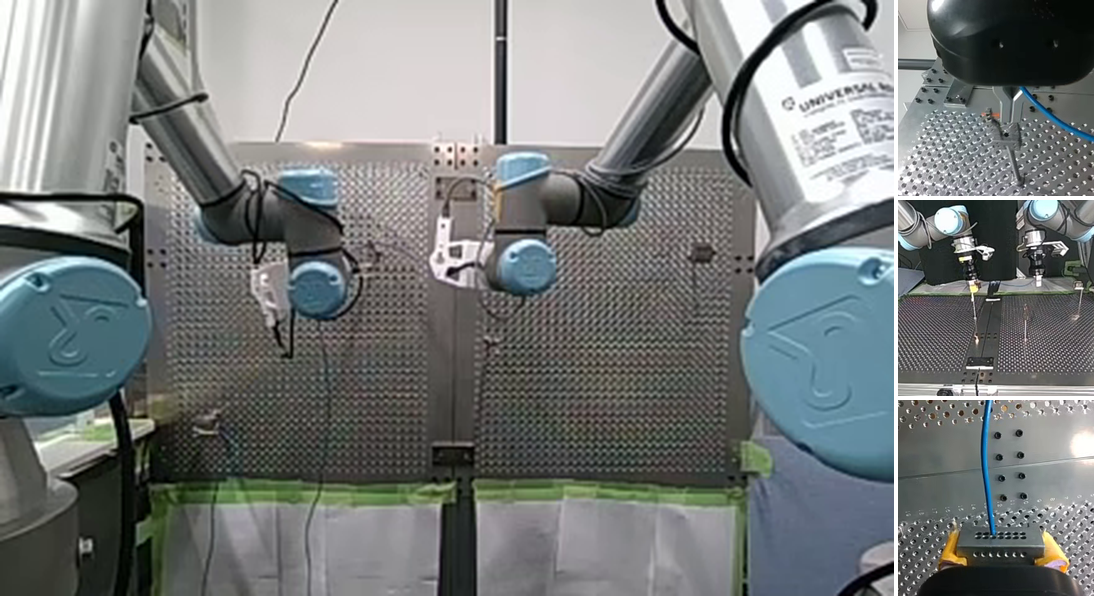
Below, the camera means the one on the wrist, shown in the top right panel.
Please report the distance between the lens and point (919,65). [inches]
Approx. 25.9 in.

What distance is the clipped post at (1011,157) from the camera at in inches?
Approx. 12.3 in.

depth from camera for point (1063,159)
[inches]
Approx. 14.9 in.

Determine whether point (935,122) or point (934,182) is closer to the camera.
Point (934,182).

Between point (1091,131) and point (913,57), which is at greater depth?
Point (913,57).

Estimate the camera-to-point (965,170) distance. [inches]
Approx. 15.5 in.

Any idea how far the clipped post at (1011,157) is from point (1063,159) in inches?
Approx. 4.2 in.

